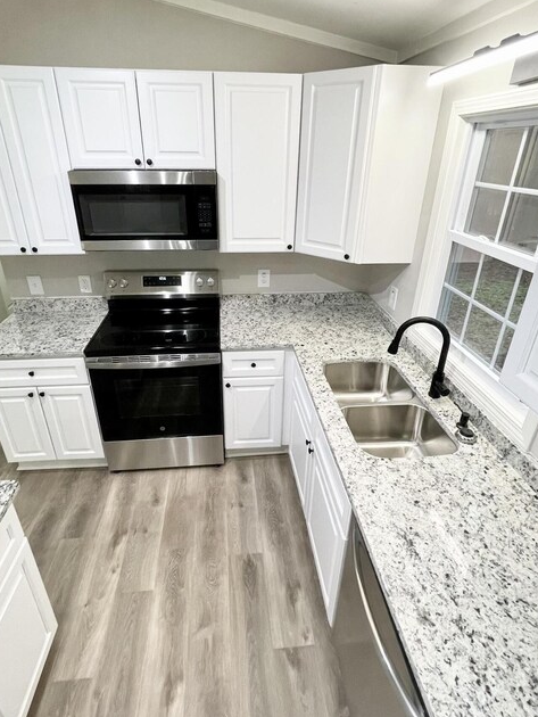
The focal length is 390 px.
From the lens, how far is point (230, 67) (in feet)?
6.90

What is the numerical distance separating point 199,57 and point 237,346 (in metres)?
1.61

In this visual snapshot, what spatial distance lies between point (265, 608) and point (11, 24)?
3128mm

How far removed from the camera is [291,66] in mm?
2136

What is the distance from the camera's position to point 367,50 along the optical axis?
2.13 metres

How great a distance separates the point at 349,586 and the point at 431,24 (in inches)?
89.4

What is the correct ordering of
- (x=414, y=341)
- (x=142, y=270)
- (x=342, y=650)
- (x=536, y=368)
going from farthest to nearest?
(x=142, y=270) → (x=414, y=341) → (x=342, y=650) → (x=536, y=368)

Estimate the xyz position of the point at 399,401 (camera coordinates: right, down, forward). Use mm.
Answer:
(597, 190, 1810)

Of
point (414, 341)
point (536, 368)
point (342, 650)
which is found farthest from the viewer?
point (414, 341)

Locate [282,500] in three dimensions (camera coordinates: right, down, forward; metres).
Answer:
(0.08, 0.82, 2.32)

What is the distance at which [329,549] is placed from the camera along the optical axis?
1.57 meters

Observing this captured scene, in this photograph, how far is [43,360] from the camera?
6.68 feet

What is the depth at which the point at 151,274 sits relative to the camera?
2.43m

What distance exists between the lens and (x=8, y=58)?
1950 millimetres

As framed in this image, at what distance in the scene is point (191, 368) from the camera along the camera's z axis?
212 centimetres

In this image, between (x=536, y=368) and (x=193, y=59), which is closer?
(x=536, y=368)

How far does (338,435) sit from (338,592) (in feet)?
1.86

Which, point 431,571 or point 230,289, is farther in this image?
point 230,289

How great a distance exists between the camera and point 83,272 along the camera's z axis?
8.02 feet

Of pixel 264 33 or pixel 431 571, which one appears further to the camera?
pixel 264 33

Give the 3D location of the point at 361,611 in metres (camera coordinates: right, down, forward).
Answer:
(0.27, 0.74, 1.19)

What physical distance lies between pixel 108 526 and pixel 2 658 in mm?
915

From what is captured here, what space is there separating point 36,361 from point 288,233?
155 cm
